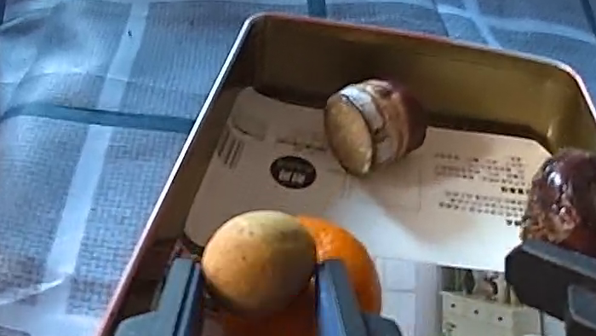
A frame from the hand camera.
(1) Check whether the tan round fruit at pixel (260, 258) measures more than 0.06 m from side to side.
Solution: no
